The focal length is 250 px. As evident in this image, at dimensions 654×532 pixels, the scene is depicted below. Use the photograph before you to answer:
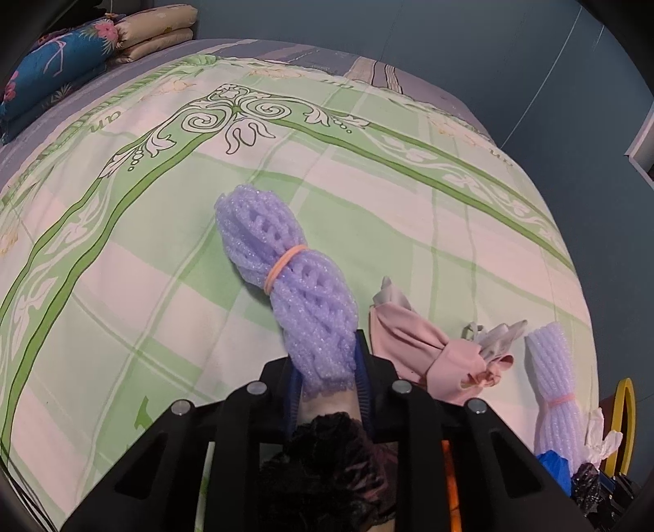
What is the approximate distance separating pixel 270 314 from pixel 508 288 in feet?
0.72

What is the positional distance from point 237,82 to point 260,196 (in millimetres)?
367

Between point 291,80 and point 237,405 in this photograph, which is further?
point 291,80

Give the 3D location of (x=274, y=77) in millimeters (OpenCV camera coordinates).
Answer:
(-96, -367, 346)

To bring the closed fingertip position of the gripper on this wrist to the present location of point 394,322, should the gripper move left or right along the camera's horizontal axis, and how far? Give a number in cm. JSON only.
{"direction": "right", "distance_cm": 4.1}

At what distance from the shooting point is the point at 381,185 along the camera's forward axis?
9.07 inches

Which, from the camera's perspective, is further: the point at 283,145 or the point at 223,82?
the point at 223,82

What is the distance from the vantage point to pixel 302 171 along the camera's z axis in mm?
213

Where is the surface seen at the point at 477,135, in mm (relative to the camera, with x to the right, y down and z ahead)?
(324, -307, 405)

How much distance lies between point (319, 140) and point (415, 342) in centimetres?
23.0

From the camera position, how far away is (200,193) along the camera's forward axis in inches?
7.06

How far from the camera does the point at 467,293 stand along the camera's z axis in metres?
0.19

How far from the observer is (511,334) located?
0.12 m

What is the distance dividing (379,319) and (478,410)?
92 mm

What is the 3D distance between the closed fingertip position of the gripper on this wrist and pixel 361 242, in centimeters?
8.8

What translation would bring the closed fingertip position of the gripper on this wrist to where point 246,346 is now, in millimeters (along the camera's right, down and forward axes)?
(-45, 4, 3)

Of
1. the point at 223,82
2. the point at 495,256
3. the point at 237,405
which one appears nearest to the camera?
the point at 237,405

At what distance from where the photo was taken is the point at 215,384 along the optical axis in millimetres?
117

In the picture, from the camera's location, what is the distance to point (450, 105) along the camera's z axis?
0.72 m

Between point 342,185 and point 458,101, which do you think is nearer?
point 342,185

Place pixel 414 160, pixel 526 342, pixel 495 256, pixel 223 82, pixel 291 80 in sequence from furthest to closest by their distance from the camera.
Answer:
pixel 291 80, pixel 223 82, pixel 414 160, pixel 495 256, pixel 526 342

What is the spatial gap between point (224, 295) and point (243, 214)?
0.173ft

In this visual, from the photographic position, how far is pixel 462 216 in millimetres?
238

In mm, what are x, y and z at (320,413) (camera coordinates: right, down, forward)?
(-3, 73, 123)

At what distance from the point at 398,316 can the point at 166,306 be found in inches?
5.56

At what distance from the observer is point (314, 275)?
115mm

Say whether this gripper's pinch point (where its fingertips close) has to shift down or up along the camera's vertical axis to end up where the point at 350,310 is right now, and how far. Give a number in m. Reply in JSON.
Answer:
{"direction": "up", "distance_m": 0.020}
